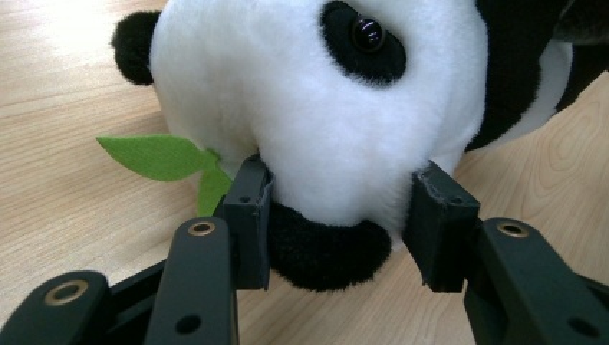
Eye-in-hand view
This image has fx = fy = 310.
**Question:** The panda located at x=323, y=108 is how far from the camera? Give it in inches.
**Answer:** 3.5

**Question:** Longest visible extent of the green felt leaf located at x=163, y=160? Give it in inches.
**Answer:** 1.4

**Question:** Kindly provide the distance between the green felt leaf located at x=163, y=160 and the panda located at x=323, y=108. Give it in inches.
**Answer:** 2.4

